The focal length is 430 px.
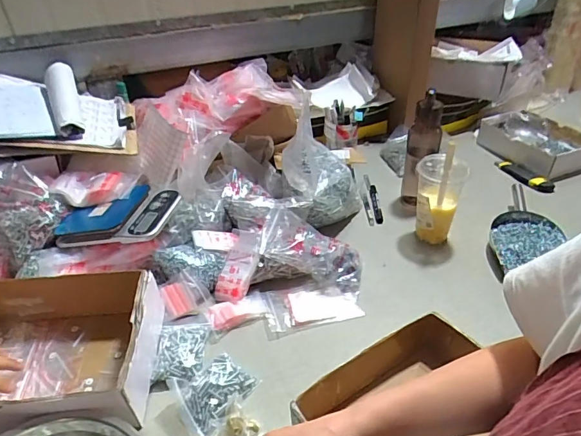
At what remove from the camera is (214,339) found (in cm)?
67.1

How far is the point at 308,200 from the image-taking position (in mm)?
837

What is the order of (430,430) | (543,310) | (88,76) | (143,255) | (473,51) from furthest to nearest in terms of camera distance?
(473,51)
(88,76)
(143,255)
(430,430)
(543,310)

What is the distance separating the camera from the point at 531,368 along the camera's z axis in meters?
0.433

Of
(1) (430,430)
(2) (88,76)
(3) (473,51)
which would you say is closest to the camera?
(1) (430,430)

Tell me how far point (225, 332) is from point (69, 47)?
696 mm

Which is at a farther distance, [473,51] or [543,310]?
[473,51]

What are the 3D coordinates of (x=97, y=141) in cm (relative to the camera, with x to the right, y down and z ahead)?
(-36.8, -14.5, 81.8)

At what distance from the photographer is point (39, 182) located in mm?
763

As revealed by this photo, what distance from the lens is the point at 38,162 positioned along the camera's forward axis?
0.783 meters

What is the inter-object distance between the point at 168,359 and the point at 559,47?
4.859 feet

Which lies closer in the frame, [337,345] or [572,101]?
[337,345]

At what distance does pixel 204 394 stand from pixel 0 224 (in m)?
0.473

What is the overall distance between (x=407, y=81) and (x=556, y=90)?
1.872ft

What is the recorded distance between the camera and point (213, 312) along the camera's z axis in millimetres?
706

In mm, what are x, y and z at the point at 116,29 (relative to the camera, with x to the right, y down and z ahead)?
(-378, -409, 934)

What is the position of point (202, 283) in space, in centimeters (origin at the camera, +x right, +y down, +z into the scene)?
(-14.9, 11.1, 72.9)

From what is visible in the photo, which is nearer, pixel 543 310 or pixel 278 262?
pixel 543 310

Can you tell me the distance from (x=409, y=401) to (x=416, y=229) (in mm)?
468

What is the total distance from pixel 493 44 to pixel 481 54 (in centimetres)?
7.5

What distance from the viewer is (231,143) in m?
0.860

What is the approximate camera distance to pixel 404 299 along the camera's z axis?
729mm

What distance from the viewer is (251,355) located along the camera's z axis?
642 mm
